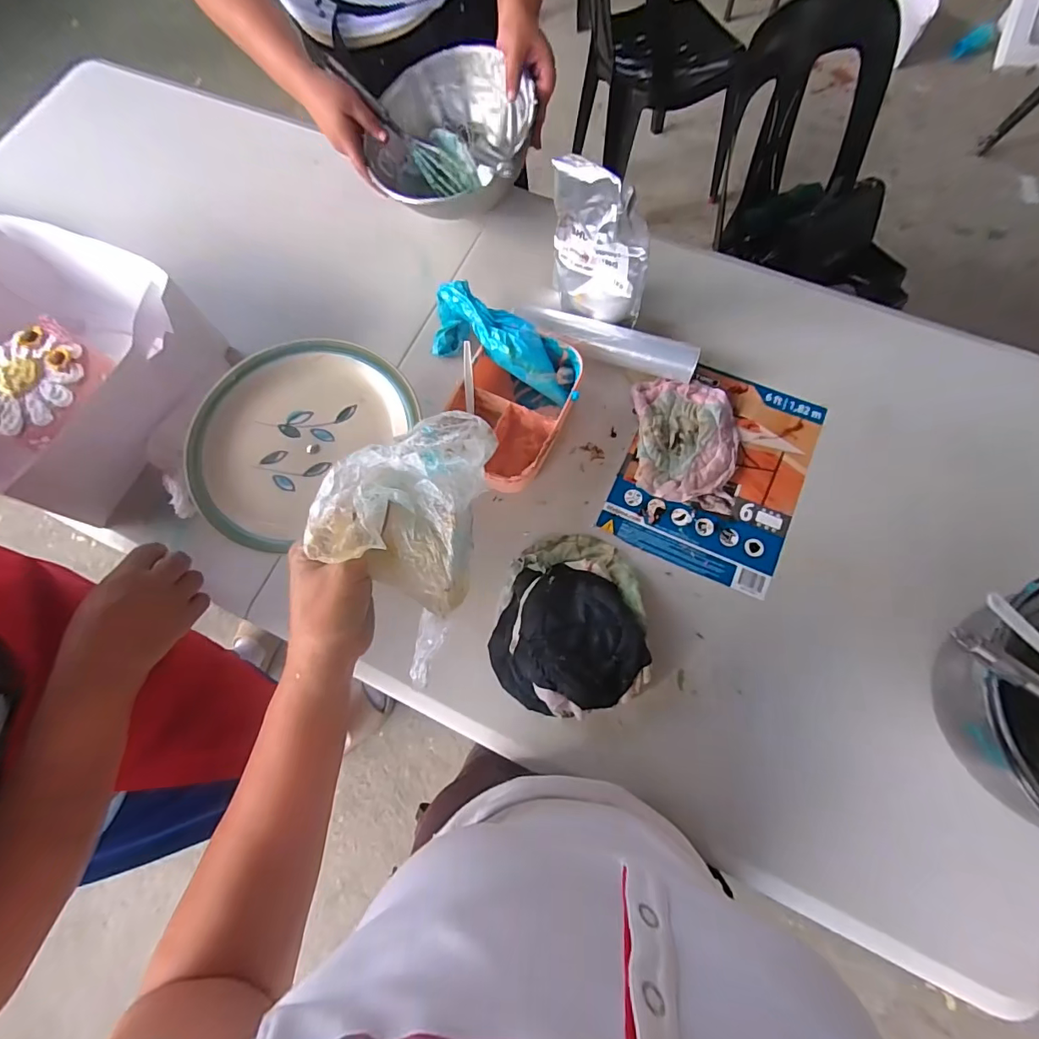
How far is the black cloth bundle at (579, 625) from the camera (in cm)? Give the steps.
Endpoints: (569, 534), (569, 718)
Real size ~ 21.2 cm
Size in pixels = 718 - 534 = 184 px
Focal length ~ 490 px
Depth = focal length * real size / size in pixels = 490 * 21.2 / 184 = 56.5 cm
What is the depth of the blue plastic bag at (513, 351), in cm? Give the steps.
Endpoints: (436, 312), (575, 371)
Real size ~ 20.0 cm
Size in pixels = sqrt((575 - 436)**2 + (371 - 312)**2) = 151 px
Depth = focal length * real size / size in pixels = 490 * 20.0 / 151 = 64.9 cm
